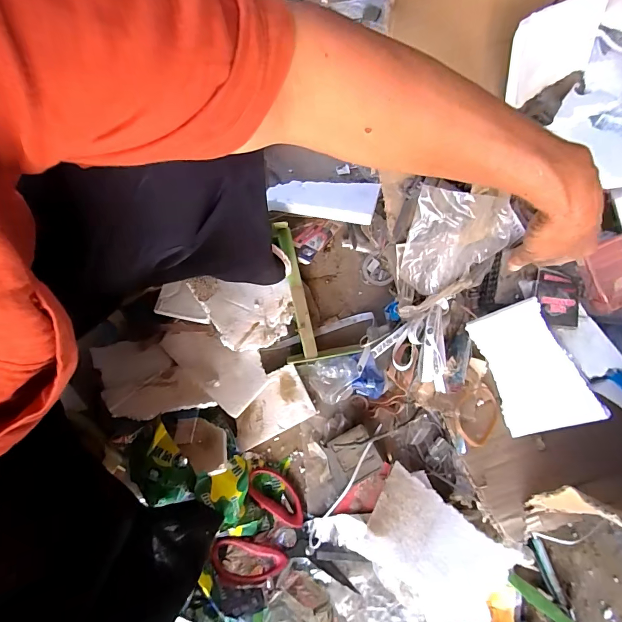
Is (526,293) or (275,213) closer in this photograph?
(526,293)

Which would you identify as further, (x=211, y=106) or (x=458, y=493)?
(x=458, y=493)

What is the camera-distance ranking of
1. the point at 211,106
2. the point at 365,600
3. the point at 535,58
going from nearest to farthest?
the point at 211,106 → the point at 535,58 → the point at 365,600

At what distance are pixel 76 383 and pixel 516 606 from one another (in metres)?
0.69

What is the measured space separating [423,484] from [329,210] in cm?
41.0

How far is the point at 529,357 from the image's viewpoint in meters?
0.48

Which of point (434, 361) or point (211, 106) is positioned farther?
point (434, 361)

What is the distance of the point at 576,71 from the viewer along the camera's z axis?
517mm

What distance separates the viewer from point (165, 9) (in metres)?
0.14

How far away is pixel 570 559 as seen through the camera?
0.52 m

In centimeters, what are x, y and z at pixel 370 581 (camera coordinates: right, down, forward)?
(8.1, 37.0, 50.3)

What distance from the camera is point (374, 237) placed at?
1.896 feet

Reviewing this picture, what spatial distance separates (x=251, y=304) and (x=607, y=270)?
46.8 cm

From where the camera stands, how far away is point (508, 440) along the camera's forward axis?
51.0 centimetres

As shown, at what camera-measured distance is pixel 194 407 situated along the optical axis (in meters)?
0.50

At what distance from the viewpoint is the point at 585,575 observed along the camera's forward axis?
520 millimetres

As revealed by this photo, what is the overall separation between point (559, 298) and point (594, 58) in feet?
1.15

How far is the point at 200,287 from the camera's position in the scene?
51.0cm

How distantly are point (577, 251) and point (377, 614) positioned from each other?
50.8 cm

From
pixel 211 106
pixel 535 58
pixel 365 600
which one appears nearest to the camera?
pixel 211 106

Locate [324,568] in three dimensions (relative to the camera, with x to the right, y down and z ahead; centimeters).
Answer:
(1.8, 35.3, 50.4)

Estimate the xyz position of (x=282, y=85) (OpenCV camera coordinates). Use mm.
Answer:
(-15, -120, 195)

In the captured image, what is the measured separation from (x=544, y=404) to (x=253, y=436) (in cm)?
40.1
